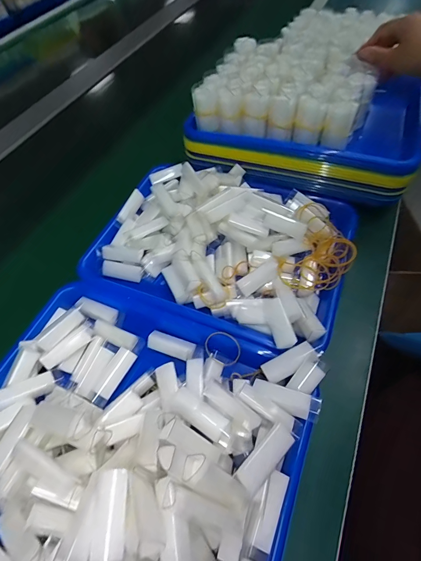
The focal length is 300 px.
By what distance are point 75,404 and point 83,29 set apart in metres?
1.926

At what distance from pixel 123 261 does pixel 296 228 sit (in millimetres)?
236

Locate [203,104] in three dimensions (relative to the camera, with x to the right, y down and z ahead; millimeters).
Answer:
(-9, -245, 422)

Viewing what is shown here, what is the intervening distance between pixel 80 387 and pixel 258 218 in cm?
29.5

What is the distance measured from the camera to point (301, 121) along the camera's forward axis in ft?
1.307

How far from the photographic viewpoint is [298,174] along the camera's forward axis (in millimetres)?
438

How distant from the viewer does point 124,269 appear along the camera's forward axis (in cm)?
41.2

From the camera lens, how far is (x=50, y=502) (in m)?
0.235

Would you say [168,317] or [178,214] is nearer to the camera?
[168,317]

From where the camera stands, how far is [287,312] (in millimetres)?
333

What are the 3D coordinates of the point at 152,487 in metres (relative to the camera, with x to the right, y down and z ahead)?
(-0.046, 0.164, 0.239)

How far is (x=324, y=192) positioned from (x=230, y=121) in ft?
0.553

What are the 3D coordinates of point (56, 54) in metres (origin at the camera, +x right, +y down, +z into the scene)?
(-0.600, -0.882, 1.181)

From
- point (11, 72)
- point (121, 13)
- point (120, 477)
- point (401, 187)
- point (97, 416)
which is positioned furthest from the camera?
point (121, 13)

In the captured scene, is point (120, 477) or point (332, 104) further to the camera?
point (332, 104)

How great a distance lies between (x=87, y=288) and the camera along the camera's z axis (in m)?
0.387

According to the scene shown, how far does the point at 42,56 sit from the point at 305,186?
4.018ft

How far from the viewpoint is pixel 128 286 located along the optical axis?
1.291 feet

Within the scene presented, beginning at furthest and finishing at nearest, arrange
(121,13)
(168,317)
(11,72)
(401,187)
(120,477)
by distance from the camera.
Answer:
(121,13), (11,72), (401,187), (168,317), (120,477)

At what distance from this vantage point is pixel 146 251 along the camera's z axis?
0.414m

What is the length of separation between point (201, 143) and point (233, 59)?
137 mm

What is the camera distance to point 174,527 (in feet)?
0.723

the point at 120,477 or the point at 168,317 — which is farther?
the point at 168,317
